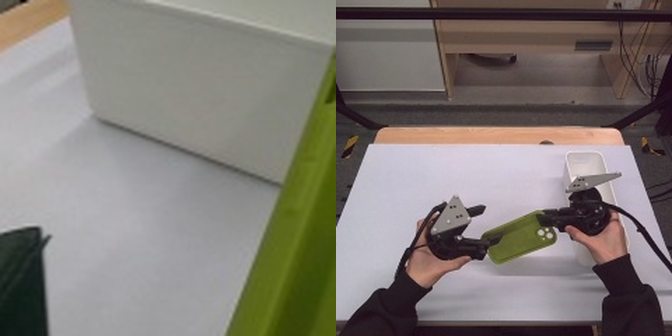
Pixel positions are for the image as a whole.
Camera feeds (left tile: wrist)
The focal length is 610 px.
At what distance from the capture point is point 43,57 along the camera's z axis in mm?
487

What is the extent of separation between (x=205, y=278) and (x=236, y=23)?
4.84 inches

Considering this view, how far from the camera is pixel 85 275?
11.73 inches

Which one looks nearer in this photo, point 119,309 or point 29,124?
point 119,309

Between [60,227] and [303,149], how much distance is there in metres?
0.204

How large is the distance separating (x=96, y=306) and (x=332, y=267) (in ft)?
0.514

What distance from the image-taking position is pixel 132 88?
1.200ft

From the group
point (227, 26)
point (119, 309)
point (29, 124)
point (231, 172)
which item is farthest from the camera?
point (29, 124)

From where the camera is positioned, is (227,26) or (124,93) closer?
(227,26)

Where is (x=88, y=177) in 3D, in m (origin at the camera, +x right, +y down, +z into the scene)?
(-0.047, 0.007, 0.361)

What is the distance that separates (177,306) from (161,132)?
12.8 centimetres

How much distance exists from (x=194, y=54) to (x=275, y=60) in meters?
0.047

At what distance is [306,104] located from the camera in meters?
0.300

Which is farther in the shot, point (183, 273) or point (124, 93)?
point (124, 93)

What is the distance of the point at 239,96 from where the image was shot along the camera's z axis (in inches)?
12.68

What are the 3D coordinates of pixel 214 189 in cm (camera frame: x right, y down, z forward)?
(2.6, 1.3, 34.8)

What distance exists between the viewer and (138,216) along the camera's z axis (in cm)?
33.2

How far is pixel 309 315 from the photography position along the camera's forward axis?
14.4 centimetres

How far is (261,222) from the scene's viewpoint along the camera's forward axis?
0.323 metres

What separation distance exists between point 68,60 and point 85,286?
236 millimetres

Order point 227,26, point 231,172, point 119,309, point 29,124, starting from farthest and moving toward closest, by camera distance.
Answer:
1. point 29,124
2. point 231,172
3. point 227,26
4. point 119,309

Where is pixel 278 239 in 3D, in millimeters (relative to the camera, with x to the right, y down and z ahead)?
(26, 17, 139)

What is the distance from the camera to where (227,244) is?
0.311 m
